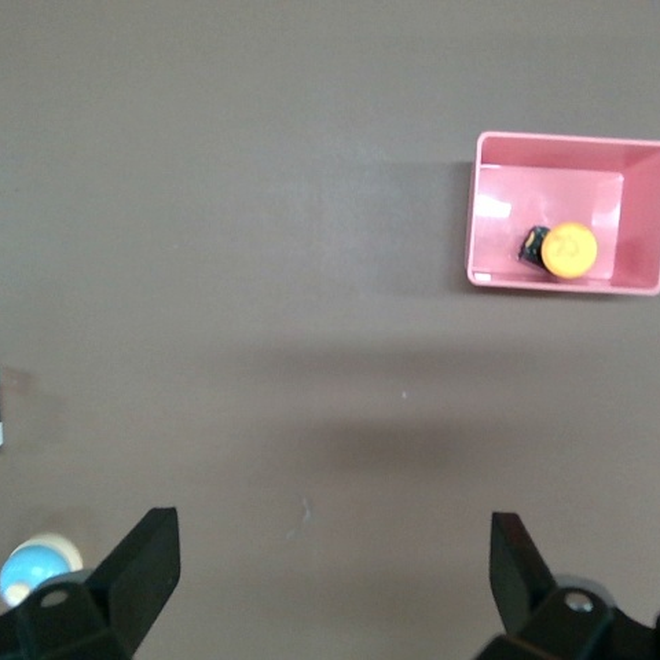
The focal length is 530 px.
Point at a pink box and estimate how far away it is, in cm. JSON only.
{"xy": [605, 184], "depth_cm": 44.7}
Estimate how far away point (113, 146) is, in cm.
45.1
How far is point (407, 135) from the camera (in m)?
0.446
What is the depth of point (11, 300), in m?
0.468
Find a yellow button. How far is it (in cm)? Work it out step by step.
Location: (571, 244)
Opposite edges: (542, 250), (597, 250)
Size in pixels = 597 - 542 = 55 px
Physical size ≈ 3.9 cm
Distance from the camera = focal length × physical size / size in pixels = 530 × 3.9 / 55 = 37.6 cm
